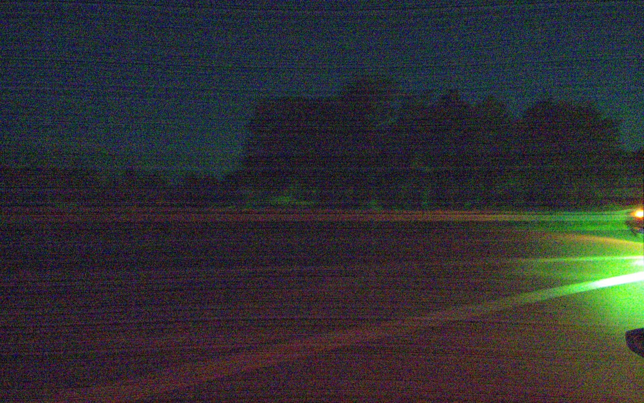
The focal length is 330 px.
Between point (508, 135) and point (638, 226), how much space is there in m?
30.4

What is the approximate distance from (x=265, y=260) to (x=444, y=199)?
3915cm

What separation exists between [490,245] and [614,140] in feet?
145

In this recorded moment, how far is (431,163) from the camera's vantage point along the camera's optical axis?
37.3 metres

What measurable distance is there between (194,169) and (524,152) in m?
42.0

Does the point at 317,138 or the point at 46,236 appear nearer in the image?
the point at 46,236

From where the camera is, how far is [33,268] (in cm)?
608

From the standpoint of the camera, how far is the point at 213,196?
117 feet

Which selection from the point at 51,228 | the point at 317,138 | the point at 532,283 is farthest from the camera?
the point at 317,138

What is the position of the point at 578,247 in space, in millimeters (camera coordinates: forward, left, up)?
(11181, -8583, -1421)

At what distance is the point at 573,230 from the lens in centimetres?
1795

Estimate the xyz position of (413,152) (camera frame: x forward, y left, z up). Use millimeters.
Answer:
(34327, -9287, 5107)

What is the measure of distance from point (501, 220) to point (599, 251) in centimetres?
780

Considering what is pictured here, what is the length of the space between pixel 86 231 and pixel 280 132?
2340cm

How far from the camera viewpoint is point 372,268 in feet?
22.8

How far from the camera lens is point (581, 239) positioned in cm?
1348

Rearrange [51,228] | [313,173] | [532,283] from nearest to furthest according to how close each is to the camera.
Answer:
[532,283], [51,228], [313,173]

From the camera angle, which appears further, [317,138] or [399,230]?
[317,138]

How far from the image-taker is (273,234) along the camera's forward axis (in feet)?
41.9

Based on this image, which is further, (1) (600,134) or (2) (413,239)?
(1) (600,134)

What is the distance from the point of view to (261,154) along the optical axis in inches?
1381

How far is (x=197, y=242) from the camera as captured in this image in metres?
9.91

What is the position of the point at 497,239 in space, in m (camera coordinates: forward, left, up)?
(12.87, -6.73, -1.35)
